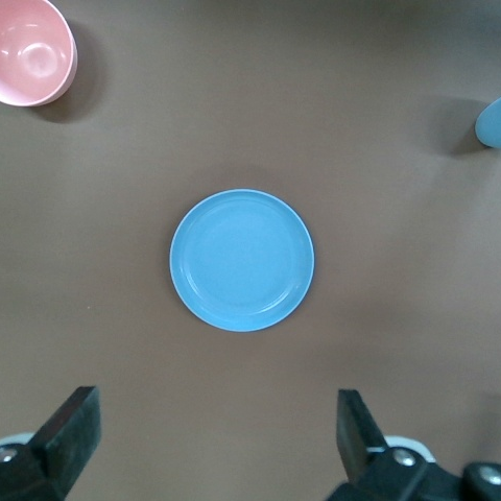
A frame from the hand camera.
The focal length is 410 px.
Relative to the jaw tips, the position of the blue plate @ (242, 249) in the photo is higher.
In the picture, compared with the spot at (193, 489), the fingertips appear higher.
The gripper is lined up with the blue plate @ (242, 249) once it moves 0.2 inches to the right and 0.6 inches up.
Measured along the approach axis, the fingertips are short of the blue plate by 16.3 inches.
